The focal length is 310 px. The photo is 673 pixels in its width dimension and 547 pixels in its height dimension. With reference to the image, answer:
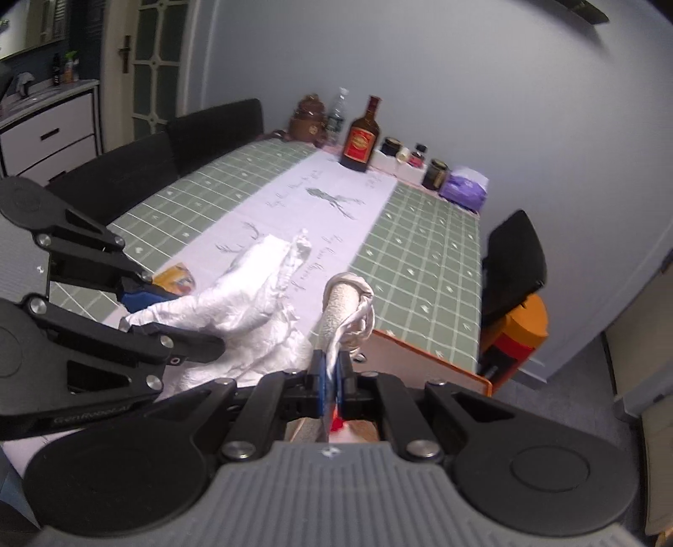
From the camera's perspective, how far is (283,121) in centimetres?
110.3

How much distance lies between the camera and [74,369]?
75mm

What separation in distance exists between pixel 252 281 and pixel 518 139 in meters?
1.056

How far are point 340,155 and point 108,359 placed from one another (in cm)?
104.9

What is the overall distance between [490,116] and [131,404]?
111.5 centimetres

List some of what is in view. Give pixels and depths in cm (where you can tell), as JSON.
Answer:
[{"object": "beige cloth", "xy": [347, 303]}, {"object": "green checked tablecloth", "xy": [425, 252], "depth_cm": 74.2}]

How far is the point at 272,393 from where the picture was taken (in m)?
0.084

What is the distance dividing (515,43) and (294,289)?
996 mm

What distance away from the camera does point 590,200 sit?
829mm

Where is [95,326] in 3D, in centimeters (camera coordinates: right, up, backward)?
(-8.9, -1.6, -9.3)

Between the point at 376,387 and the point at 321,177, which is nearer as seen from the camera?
the point at 376,387

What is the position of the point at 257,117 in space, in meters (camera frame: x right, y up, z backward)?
(-0.262, 0.578, -0.964)

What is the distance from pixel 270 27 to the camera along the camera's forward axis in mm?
866

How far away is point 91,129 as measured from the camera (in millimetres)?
1372

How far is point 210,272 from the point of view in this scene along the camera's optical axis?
534 mm

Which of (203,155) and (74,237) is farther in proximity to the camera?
(203,155)

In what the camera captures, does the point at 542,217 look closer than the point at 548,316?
Yes

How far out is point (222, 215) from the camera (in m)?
0.651
